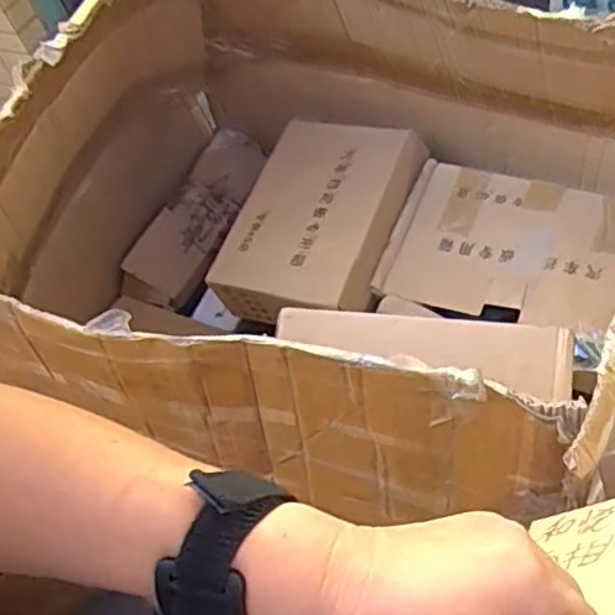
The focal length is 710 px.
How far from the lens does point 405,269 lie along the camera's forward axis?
3.034 feet

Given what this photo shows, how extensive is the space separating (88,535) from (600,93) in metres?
0.708

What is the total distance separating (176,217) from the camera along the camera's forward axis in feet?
3.779

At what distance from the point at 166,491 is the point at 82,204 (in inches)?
33.39

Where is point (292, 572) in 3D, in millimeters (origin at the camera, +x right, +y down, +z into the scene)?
(-5, 95, 252)

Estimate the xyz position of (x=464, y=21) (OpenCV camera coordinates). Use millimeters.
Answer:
(167, -297, 748)

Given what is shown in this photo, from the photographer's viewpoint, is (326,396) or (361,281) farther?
(361,281)

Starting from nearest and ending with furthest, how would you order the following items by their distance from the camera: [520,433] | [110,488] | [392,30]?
1. [110,488]
2. [520,433]
3. [392,30]

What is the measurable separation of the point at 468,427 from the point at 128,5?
2.243ft

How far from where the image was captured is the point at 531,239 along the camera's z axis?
0.882 meters

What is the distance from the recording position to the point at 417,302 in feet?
2.958

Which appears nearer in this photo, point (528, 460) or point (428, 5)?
point (528, 460)

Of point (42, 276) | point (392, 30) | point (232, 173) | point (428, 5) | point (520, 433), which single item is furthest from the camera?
point (232, 173)

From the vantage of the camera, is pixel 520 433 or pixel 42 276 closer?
pixel 520 433

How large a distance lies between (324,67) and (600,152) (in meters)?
0.396

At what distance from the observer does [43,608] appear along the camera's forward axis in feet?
4.021

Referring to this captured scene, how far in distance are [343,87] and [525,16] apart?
0.387m

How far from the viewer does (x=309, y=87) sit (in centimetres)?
107.0

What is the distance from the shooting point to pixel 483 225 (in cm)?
91.8

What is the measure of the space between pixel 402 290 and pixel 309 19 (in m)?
0.358

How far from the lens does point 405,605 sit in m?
0.237

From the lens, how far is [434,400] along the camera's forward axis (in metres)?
0.527

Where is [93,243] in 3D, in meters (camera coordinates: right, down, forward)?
(-0.296, -0.088, 1.079)
